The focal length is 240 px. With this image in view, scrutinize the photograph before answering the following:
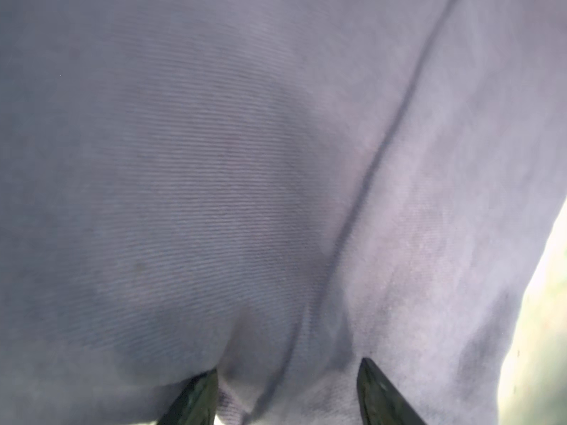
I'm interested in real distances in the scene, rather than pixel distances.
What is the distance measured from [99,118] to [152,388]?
8.7 cm

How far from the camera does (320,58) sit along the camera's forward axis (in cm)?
8.8

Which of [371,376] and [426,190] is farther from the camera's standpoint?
[426,190]

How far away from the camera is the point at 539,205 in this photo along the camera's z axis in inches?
5.59

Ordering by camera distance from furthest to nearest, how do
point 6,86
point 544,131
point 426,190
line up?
point 544,131 → point 426,190 → point 6,86

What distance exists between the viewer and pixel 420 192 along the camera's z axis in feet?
0.326

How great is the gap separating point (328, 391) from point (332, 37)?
0.140 m

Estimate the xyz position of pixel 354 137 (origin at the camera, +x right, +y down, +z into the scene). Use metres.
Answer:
(0.028, -0.027, 0.093)

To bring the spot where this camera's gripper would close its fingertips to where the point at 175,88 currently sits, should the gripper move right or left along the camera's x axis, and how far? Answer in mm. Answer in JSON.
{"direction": "left", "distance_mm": 39}

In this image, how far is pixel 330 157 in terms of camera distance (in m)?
0.093

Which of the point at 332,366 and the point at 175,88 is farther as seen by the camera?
the point at 332,366

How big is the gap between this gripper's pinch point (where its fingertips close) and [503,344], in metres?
0.159

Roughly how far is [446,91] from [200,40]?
96mm

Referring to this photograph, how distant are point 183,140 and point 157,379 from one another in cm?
7.9

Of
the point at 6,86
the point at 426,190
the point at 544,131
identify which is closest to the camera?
the point at 6,86

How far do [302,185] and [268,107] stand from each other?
2.9 centimetres

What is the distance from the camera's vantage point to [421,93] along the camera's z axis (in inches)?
3.71

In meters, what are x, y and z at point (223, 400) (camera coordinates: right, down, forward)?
(-0.024, 0.070, 0.093)

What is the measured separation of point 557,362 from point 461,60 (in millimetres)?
232

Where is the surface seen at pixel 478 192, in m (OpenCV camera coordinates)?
(0.094, -0.009, 0.112)

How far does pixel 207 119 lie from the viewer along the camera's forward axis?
84 mm

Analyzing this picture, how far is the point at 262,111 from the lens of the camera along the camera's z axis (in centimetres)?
8.6

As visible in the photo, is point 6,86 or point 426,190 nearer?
point 6,86

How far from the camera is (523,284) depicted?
152mm

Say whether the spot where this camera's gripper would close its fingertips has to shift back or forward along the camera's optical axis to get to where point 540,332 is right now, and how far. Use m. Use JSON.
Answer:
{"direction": "forward", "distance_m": 0.071}

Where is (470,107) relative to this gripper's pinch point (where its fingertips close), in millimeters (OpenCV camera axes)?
(78, -97, 9)

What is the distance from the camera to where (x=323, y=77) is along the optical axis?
0.293 ft
